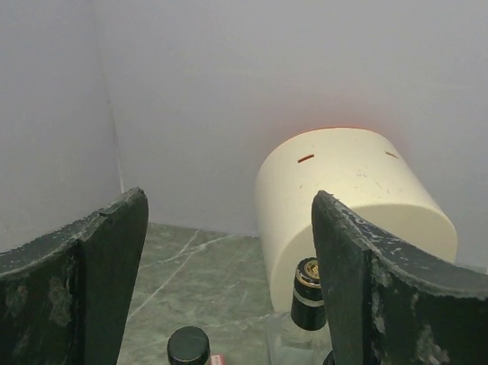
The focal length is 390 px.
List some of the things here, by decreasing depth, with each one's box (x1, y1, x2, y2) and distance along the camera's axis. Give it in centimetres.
1. large cream cylinder: [255, 128, 457, 311], 45.9 cm
2. clear bottle with black cap: [266, 258, 331, 365], 30.5 cm

